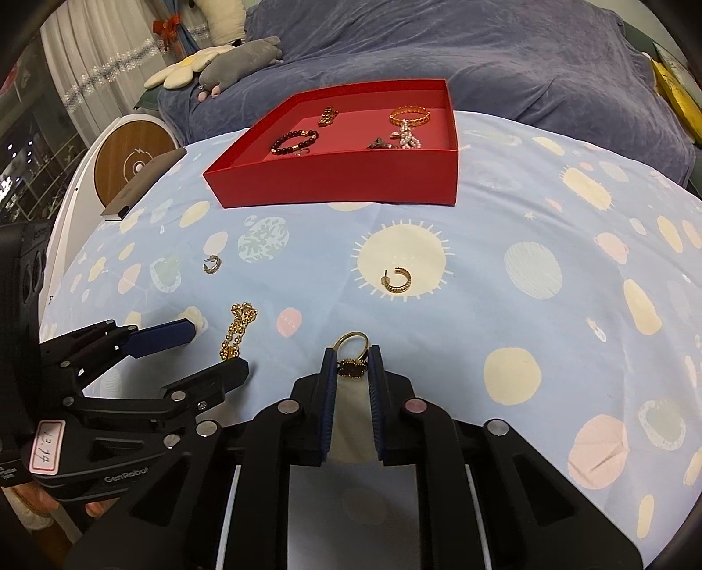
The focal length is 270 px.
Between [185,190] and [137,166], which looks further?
[137,166]

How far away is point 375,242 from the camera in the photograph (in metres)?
0.19

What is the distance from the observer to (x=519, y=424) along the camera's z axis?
105 mm

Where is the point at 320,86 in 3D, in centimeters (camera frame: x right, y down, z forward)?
(-9.7, -63.4, 68.9)

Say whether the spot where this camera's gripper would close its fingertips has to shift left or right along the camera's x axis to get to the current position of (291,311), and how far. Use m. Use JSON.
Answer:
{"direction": "left", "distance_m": 0.040}

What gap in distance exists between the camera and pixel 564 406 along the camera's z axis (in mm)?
101

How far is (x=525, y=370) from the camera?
120mm

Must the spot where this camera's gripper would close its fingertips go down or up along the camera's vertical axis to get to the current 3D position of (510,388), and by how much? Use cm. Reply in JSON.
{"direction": "down", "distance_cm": 1.9}

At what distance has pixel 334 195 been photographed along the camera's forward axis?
0.22m

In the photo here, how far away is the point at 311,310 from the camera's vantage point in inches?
6.73

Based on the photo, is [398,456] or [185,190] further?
[185,190]

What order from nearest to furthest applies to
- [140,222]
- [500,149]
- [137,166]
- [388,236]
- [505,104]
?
[388,236]
[500,149]
[140,222]
[505,104]
[137,166]

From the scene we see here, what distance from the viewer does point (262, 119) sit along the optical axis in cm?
29.8

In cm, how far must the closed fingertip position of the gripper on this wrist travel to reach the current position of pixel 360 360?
1.3

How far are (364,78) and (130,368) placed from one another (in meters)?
0.86

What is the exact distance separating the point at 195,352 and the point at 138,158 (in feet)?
3.84

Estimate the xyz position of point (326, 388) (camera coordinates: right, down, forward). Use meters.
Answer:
(-0.009, 0.036, 0.090)

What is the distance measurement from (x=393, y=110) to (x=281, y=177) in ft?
0.78

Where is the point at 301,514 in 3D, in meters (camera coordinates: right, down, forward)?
(-0.025, 0.117, 0.098)

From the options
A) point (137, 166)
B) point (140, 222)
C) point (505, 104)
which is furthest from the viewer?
point (137, 166)

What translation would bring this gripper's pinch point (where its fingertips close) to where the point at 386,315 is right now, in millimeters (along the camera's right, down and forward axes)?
(20, -18, 29)

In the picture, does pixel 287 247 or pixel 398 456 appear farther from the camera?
pixel 287 247

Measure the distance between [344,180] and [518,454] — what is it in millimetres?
206

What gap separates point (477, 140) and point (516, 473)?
12.26 inches

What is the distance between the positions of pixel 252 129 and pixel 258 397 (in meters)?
0.31

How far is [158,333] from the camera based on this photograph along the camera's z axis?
14.9cm

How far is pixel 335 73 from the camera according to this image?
0.66 metres
